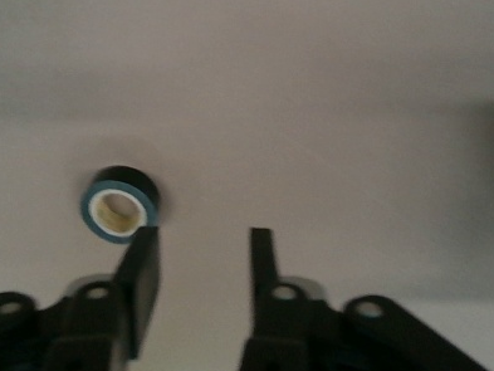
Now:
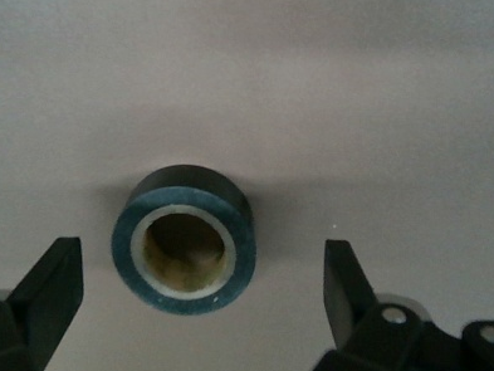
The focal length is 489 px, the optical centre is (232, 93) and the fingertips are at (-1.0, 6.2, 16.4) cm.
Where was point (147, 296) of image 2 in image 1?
[100, 234]
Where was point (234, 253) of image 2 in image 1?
[144, 214]
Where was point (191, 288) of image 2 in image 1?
[123, 230]
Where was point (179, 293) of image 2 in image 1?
[116, 233]
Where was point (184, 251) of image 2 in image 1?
[120, 210]
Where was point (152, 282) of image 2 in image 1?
[102, 227]
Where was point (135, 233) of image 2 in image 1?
[91, 202]
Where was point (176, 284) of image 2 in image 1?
[115, 228]
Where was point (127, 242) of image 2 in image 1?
[87, 207]
